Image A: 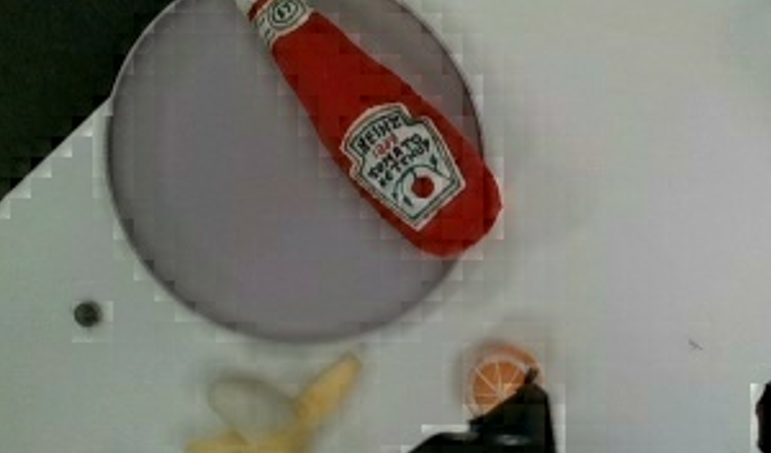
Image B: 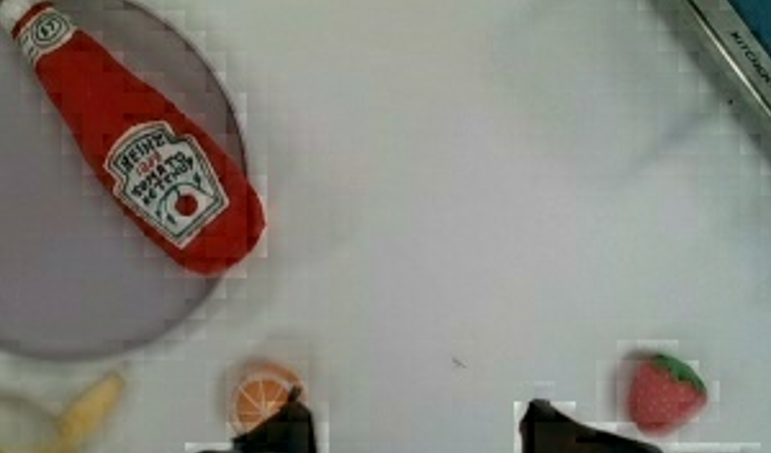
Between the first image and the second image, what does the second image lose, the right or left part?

Left

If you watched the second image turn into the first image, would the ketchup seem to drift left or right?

Right

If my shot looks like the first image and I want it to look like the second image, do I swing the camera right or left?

Right

